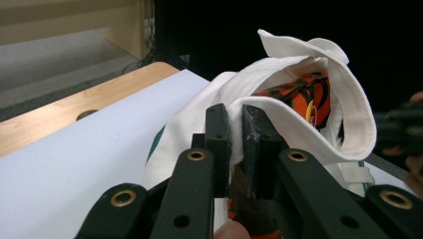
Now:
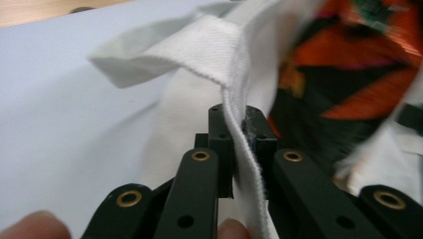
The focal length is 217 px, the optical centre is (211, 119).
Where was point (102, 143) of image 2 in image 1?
hidden
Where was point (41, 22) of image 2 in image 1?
[57, 132]
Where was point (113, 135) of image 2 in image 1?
hidden
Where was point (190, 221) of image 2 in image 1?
on the gripper
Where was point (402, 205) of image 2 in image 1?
on the gripper
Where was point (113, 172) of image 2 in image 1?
out of view
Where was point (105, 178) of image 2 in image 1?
out of view
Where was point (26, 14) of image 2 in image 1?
[47, 126]
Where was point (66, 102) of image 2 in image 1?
[77, 194]
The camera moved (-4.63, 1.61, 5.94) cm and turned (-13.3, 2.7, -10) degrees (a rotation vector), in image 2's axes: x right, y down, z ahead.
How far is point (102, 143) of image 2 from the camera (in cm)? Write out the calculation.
In image 1: hidden, so can't triangulate
Depth ≈ 19.8 cm
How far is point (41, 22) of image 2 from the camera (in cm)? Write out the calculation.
In image 1: (57, 132)
Lens distortion: small
With the camera's turn undone = (57, 132) rotated by (13.3, -2.7, 10) degrees = (41, 51)
Disparity in y = 51 − 22 = 29 px
Pixels from centre = 51 − 119 = -68 px
Depth = (focal length × move down − pixels from centre × move ahead) ÷ disparity = (217 × 1.61 − (-68) × 5.94) ÷ 29 = (349.37 − (-403.92)) ÷ 29 = 753.29 ÷ 29 = 26.0 cm
